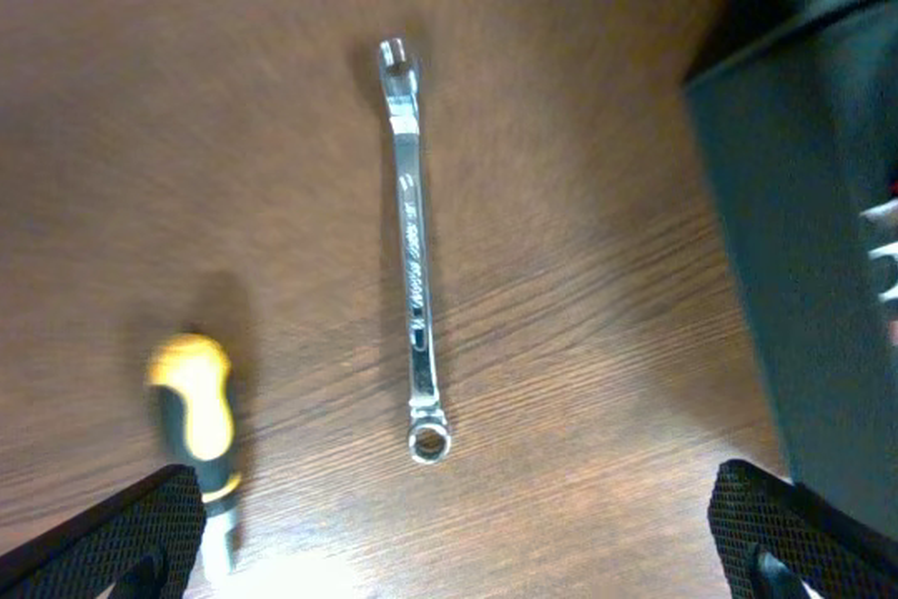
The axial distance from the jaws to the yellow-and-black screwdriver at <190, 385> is 0.097 meters.
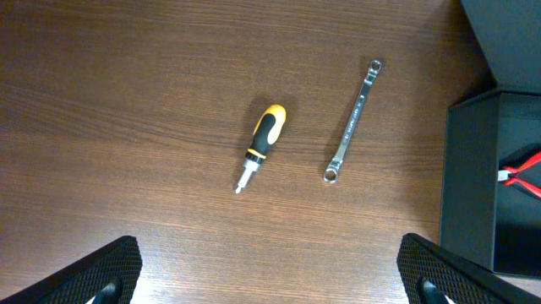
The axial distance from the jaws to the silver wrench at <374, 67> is 0.296 meters.
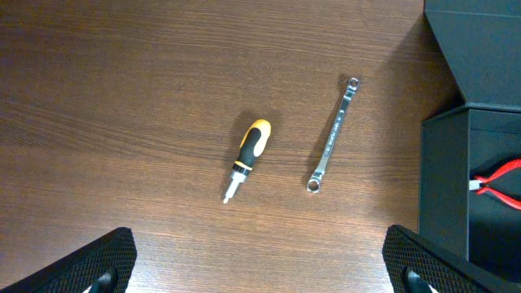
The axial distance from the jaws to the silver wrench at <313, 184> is 0.227 meters.
